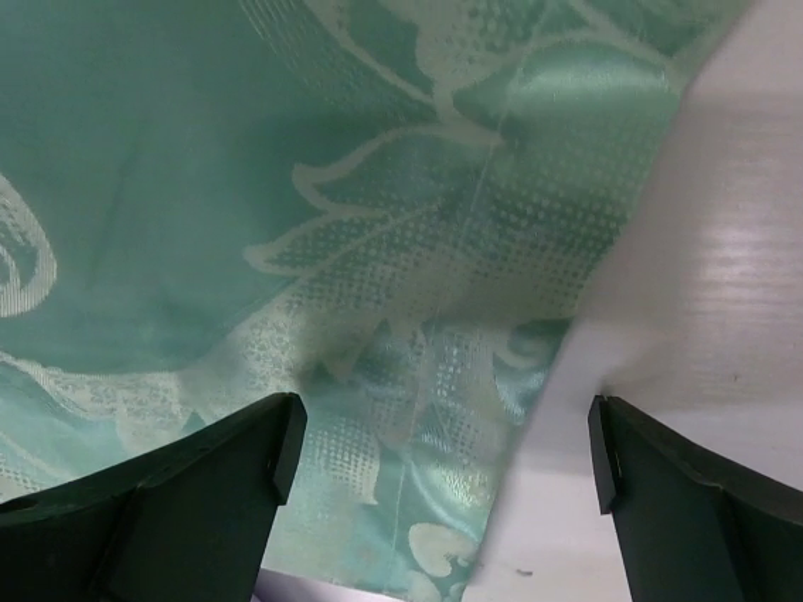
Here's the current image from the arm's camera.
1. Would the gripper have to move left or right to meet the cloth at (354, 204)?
In the photo, the cloth at (354, 204) is found to the left of the gripper.
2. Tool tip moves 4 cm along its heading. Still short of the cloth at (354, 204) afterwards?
Nope.
